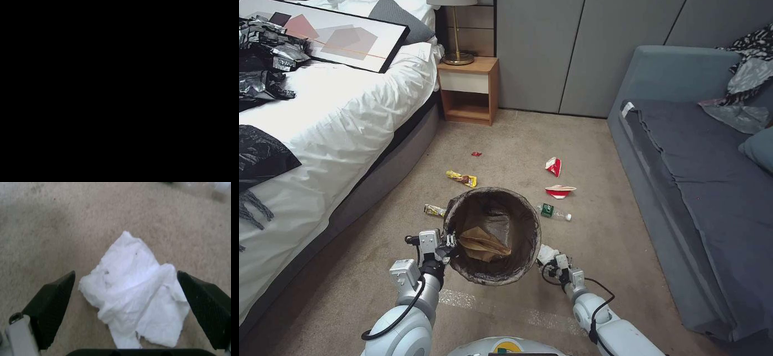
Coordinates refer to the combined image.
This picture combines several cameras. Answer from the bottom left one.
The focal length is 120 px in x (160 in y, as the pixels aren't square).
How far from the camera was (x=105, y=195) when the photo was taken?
22.6cm

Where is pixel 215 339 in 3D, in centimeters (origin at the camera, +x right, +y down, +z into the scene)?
(6.5, 3.4, 7.5)

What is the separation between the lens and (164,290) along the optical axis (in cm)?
13.6

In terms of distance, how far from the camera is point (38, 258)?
0.17 meters

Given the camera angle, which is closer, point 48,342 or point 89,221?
point 48,342

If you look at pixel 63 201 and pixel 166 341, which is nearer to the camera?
pixel 166 341

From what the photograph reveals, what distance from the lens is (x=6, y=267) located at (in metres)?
0.16

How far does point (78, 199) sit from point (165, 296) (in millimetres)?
197

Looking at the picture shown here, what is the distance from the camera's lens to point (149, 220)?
193 mm

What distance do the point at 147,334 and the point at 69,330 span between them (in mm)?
85

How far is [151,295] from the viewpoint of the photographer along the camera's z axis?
5.16 inches

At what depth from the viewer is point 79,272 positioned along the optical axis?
16.0 cm

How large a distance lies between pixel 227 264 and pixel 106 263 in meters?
0.16

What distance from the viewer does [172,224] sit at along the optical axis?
7.39 inches

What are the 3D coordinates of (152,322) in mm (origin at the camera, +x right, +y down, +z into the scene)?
(38, 42, 121)

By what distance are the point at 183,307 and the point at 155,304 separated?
0.098ft

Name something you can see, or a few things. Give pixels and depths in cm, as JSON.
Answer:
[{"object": "tissue", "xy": [135, 293], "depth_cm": 12.9}]

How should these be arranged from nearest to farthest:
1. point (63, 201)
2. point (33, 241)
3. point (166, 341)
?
1. point (166, 341)
2. point (33, 241)
3. point (63, 201)
